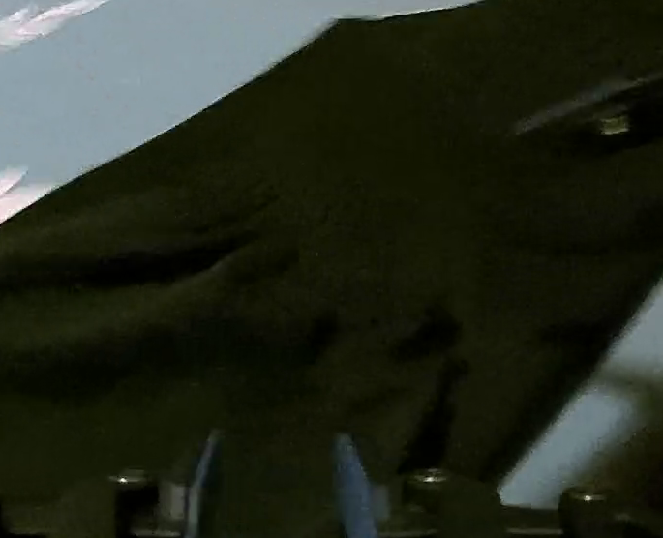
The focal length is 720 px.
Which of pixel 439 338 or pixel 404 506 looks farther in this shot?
pixel 439 338

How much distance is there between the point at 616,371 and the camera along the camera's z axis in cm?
28.2

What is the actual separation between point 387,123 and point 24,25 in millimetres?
347

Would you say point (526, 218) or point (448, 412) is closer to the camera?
point (448, 412)

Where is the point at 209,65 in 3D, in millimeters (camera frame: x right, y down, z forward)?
(-83, -142, 481)

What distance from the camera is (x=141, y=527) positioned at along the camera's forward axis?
99 mm

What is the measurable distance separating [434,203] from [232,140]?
0.362ft

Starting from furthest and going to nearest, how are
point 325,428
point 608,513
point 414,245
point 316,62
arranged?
1. point 316,62
2. point 414,245
3. point 325,428
4. point 608,513

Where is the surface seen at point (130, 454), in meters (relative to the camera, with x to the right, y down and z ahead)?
(-0.067, 0.062, 0.229)

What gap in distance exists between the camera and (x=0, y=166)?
378 mm

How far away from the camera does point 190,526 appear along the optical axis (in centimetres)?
10.2

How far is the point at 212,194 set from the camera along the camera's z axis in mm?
323

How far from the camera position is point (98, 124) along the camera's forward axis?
414mm

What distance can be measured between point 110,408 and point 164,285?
0.056m

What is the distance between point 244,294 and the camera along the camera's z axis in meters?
0.278

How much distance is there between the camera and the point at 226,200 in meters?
0.324

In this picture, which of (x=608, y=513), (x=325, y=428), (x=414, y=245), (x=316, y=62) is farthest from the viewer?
(x=316, y=62)

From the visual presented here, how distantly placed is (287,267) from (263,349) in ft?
0.153

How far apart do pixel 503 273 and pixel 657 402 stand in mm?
89

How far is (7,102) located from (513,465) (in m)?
0.388

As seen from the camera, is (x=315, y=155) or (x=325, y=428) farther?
(x=315, y=155)

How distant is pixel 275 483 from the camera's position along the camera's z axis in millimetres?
221

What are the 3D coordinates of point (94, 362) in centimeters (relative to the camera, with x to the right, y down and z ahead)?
(-8.6, 3.4, 25.0)
